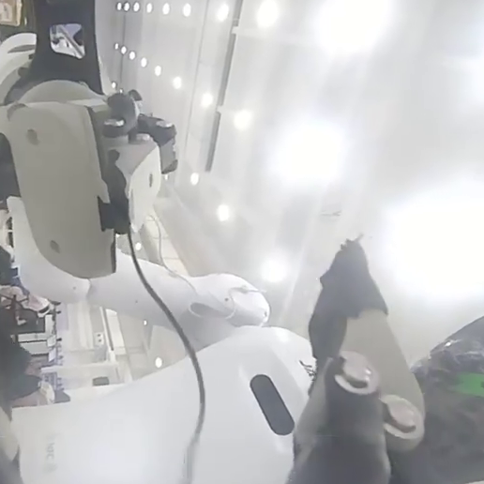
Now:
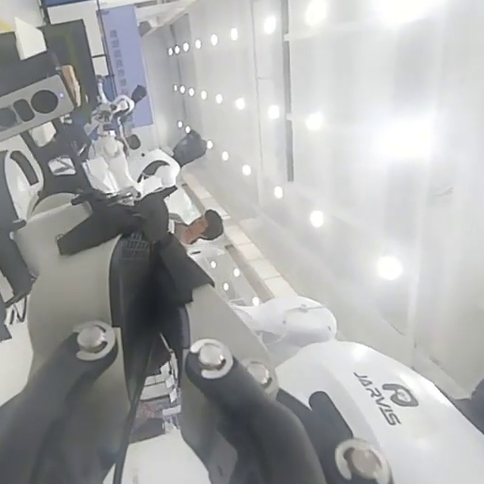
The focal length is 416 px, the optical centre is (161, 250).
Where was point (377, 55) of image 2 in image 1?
[310, 73]
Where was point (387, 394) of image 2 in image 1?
hidden
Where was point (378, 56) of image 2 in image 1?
[311, 74]
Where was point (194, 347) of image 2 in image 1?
moved
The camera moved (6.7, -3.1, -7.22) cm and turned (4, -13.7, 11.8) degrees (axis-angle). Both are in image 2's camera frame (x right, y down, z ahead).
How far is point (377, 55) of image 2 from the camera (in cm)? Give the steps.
Same point in image 1: (310, 73)
Lens distortion: small
With the camera's turn undone = (310, 73) rotated by (-4, 13.7, -11.8) degrees = (385, 50)
Disparity in x = 385 − 377 = 8 px, too small to triangulate
Estimated depth ≈ 489.5 cm
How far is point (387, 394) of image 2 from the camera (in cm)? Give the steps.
Same point in image 1: hidden, so can't triangulate
Estimated depth ≈ 44.9 cm
